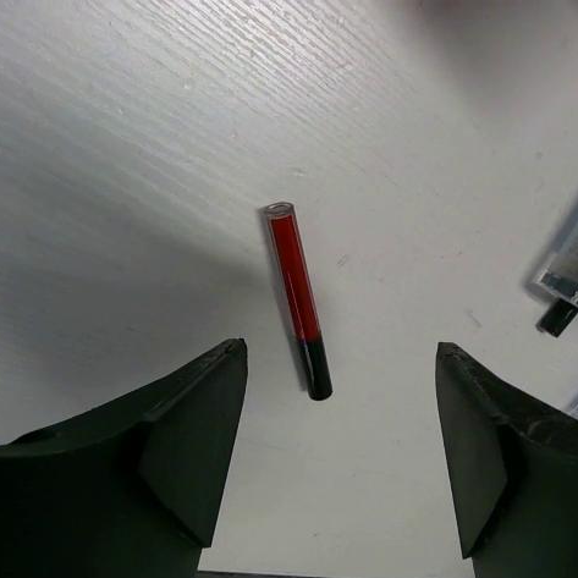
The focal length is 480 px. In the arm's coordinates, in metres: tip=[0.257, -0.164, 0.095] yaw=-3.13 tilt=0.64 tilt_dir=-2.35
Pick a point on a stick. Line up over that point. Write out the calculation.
Stick: at (296, 299)
Spot straight below the gripper: (259, 265)
Offset right in the image ≈ 0.013 m
Offset up in the image ≈ -0.017 m
Image right, in the arm's axes = (cos(yaw), sin(yaw)) = (cos(-3.13), sin(-3.13)) = (-1.000, -0.012)
Image up, in the arm's axes = (-sin(yaw), cos(yaw)) = (0.012, -1.000)
Move = offset right × image right + offset up × image up = 0.013 × (-1.000, -0.012) + (-0.017) × (0.012, -1.000) = (-0.013, 0.017) m
New position = tip + move = (0.257, -0.164) + (-0.013, 0.017) = (0.244, -0.147) m
Length of the move = √((-0.013)² + 0.017²) = 0.021 m
Lined up before moving (within 0.02 m)? 0.021 ≥ 0.02, so no
